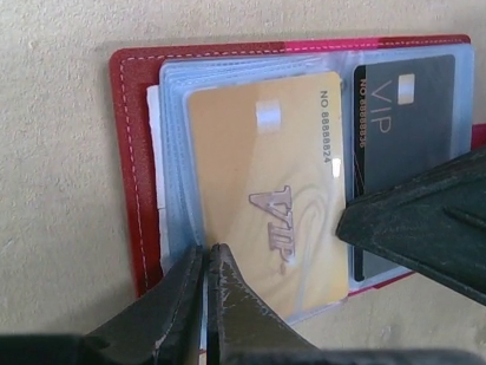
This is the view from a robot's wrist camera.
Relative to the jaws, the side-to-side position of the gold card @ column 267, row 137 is twenty millimetres right.
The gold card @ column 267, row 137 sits one hundred fifty-one millimetres from the camera.
